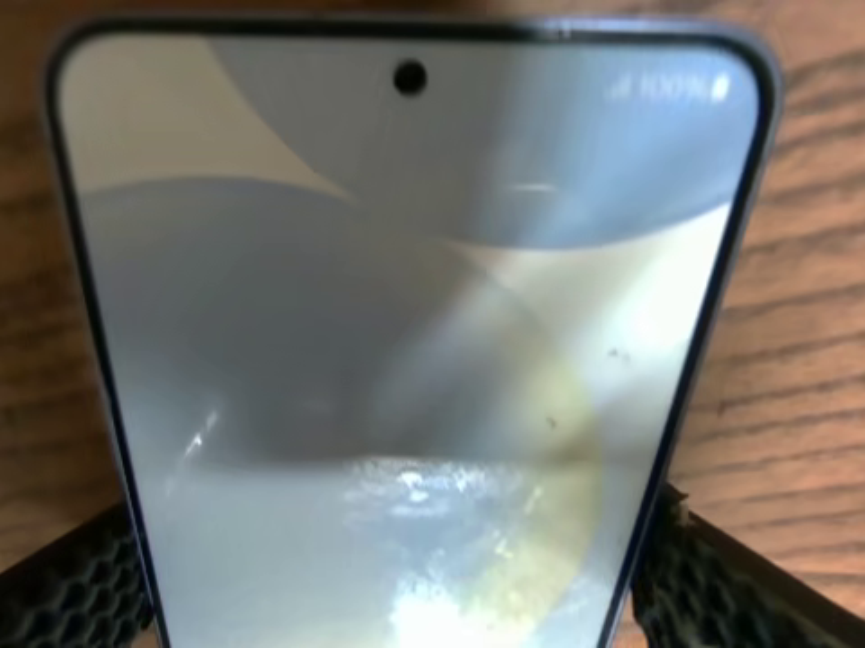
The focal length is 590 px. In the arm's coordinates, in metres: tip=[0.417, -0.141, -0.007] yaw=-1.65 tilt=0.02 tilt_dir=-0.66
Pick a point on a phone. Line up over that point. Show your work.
Phone: pixel (404, 213)
Going straight down, the gripper lands at: (367, 532)
Gap right in the picture ≈ 0.004 m
Gap up in the picture ≈ 0.054 m
Picture right, in the arm's axes = (cos(yaw), sin(yaw)) = (cos(-1.65), sin(-1.65)) = (-0.079, -0.997)
Picture up, in the arm's axes = (-sin(yaw), cos(yaw)) = (0.997, -0.079)
Move = gap right × picture right + gap up × picture up = 0.004 × (-0.079, -0.997) + 0.054 × (0.997, -0.079) = (0.054, -0.008) m
Goal = tip + move = (0.417, -0.141) + (0.054, -0.008) = (0.471, -0.149) m
Distance to move = √(0.054² + (-0.008)²) = 0.055 m
Already lined up (within 0.02 m)? 0.055 ≥ 0.02, so no
